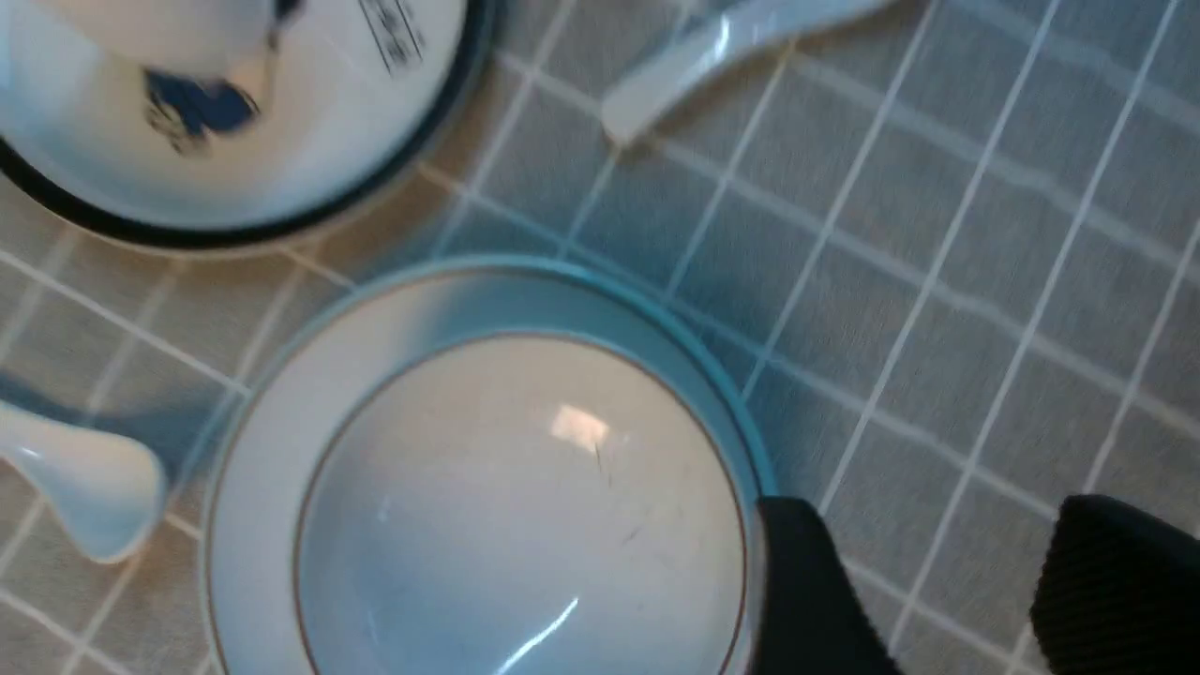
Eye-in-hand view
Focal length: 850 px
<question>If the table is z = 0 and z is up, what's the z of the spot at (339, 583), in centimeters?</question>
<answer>It's 4.3 centimeters up.</answer>
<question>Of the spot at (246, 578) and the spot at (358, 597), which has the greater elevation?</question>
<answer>It's the spot at (358, 597).</answer>
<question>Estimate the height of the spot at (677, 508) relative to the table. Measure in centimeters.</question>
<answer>It's 3.4 centimeters up.</answer>
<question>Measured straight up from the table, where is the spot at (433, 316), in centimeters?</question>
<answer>It's 1.7 centimeters up.</answer>
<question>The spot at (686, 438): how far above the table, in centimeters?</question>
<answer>It's 4.3 centimeters up.</answer>
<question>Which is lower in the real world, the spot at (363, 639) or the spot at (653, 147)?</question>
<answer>The spot at (653, 147) is lower.</answer>
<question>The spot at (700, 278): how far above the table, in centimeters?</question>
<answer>Its height is 0.0 centimeters.</answer>
